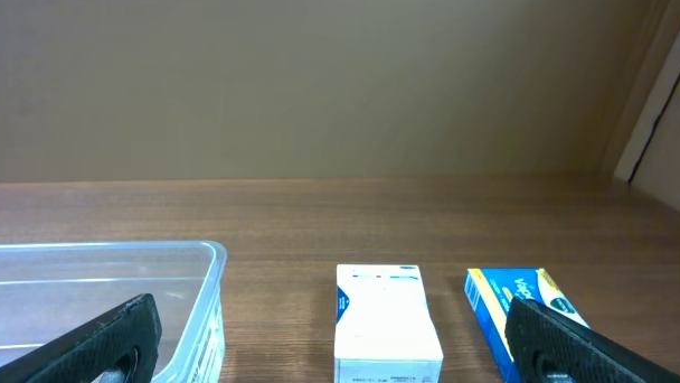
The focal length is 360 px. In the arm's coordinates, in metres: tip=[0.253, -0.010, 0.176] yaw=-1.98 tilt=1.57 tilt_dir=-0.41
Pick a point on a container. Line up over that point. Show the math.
Container: pixel (60, 282)
Going straight down, the gripper lands: below the picture
Error right in the picture ≈ -0.227 m
Error up in the picture ≈ 0.156 m
Picture right, in the arm's axes = (cos(yaw), sin(yaw)) = (cos(-1.98), sin(-1.98)) = (-0.398, -0.917)
Picture up, in the arm's axes = (-sin(yaw), cos(yaw)) = (0.917, -0.398)
Move = error right × picture right + error up × picture up = -0.227 × (-0.398, -0.917) + 0.156 × (0.917, -0.398) = (0.233, 0.146) m
Goal = tip + move = (0.253, -0.010) + (0.233, 0.146) = (0.486, 0.136) m
Distance to move = √(0.233² + 0.146²) = 0.275 m
Lined up before the move (within 0.02 m)? 0.275 ≥ 0.02, so no
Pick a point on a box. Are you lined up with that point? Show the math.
Box: pixel (386, 351)
Going straight down, the gripper lands: below the picture
Error right in the picture ≈ 0.034 m
Error up in the picture ≈ 0.118 m
Picture right, in the arm's axes = (cos(yaw), sin(yaw)) = (cos(-1.98), sin(-1.98)) = (-0.398, -0.917)
Picture up, in the arm's axes = (-sin(yaw), cos(yaw)) = (0.917, -0.398)
Move = error right × picture right + error up × picture up = 0.034 × (-0.398, -0.917) + 0.118 × (0.917, -0.398) = (0.095, -0.078) m
Goal = tip + move = (0.253, -0.010) + (0.095, -0.078) = (0.348, -0.088) m
Distance to move = √(0.095² + (-0.078)²) = 0.123 m
Lined up (within 0.02 m)? 0.123 ≥ 0.02, so no
